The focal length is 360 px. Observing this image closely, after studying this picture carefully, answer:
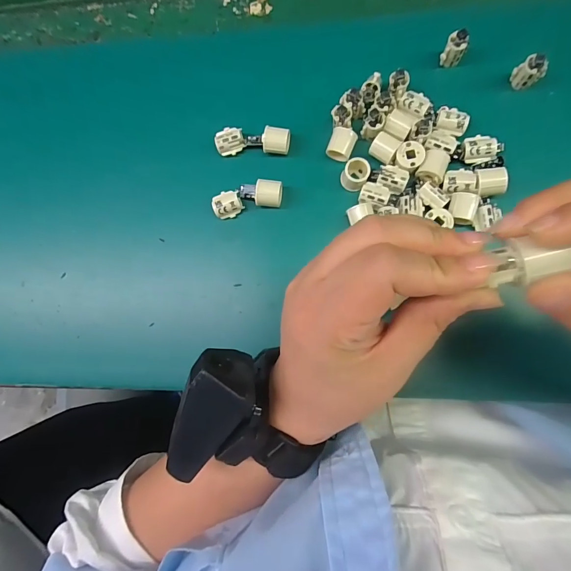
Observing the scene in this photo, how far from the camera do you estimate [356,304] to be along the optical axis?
5.16 inches

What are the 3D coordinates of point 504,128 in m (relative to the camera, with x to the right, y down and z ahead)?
(0.181, -0.130, 0.297)

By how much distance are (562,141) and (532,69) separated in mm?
82

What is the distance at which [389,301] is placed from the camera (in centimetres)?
13.2

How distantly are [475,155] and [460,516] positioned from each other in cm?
23.2

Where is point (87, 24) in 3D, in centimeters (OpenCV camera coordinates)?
(-18.4, -24.2, 33.3)

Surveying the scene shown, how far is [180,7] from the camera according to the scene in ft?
1.061

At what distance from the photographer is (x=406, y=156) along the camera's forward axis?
0.865ft

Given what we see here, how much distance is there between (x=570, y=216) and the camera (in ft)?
0.401

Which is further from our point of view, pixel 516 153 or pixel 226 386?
pixel 516 153

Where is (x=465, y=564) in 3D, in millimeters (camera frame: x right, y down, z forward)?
(69, 107, 138)

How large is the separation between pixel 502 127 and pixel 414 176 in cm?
10.0

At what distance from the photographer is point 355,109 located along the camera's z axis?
274 millimetres

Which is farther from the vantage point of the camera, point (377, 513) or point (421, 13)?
point (421, 13)

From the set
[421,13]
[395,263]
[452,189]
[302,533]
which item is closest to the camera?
[395,263]

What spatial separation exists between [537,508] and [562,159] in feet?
0.916

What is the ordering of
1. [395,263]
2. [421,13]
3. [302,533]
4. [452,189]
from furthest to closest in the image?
[421,13] → [452,189] → [302,533] → [395,263]

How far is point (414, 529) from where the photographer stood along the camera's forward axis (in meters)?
0.151

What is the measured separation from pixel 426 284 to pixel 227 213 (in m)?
0.193

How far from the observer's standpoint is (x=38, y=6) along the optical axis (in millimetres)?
340

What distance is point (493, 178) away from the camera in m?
0.253

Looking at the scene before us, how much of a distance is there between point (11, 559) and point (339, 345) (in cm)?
40.1
